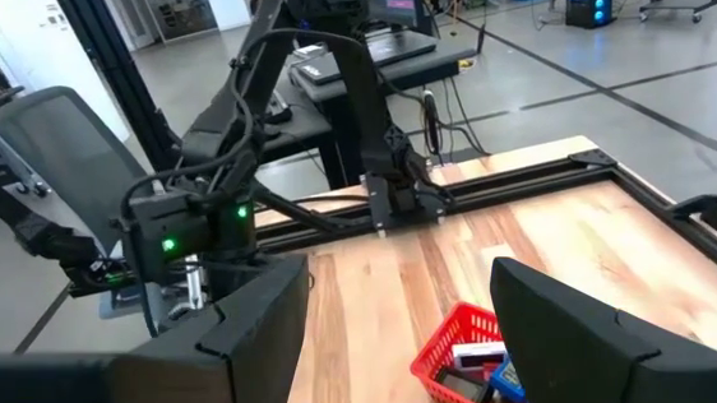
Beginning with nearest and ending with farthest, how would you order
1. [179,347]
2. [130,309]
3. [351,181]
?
[179,347] < [351,181] < [130,309]

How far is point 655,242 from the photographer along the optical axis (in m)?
0.59

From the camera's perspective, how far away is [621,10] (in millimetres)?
4592

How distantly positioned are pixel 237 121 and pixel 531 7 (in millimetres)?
6185

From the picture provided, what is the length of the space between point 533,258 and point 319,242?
14.33 inches

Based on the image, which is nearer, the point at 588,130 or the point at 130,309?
the point at 130,309

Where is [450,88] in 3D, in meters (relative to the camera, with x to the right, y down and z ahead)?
(0.825, -1.006, 3.696)

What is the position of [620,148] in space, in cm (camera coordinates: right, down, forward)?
(151.2, -30.5, 236.7)

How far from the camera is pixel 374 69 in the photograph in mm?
575

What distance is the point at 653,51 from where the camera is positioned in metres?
3.47

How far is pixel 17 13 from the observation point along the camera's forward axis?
339.4cm

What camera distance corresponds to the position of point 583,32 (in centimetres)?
429.3

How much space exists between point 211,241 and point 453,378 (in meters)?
0.31

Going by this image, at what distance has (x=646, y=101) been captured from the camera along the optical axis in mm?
2777

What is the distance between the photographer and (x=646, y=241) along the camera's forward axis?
59.2cm

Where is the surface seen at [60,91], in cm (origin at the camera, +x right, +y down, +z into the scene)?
(-104.0, -38.5, 144.8)

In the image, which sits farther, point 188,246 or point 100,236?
point 100,236

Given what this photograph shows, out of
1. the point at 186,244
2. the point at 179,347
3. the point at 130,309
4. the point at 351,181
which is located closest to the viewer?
the point at 179,347

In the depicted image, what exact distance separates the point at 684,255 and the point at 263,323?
671 mm

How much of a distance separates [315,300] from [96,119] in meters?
1.37

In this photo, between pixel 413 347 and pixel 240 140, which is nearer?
pixel 240 140

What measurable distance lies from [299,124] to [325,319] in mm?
648

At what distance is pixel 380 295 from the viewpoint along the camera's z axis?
62.0cm
